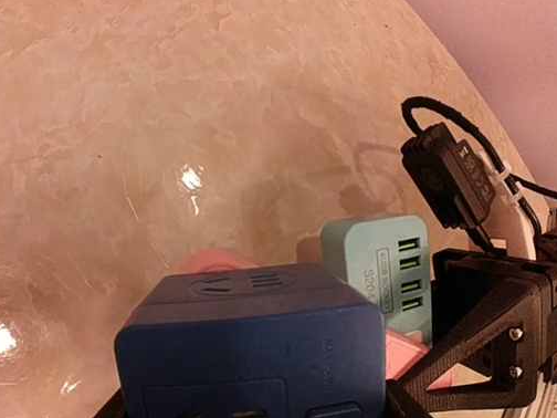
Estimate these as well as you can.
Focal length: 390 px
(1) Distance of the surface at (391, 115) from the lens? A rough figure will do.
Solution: 0.35 meters
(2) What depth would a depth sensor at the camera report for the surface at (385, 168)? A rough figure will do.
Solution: 0.32 meters
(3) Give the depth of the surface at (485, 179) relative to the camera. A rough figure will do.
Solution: 0.18 meters
